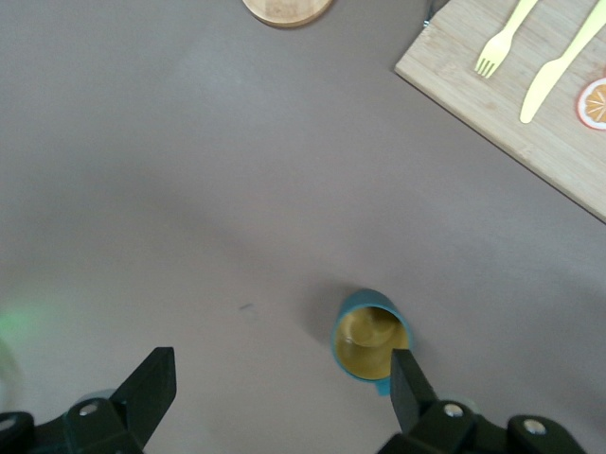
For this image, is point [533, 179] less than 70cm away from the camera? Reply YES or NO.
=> YES
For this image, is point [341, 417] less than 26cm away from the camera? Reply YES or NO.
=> NO
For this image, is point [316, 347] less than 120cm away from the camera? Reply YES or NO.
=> YES
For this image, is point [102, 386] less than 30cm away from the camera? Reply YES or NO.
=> NO
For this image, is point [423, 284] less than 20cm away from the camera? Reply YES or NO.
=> NO
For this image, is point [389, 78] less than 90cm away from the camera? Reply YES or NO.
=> YES
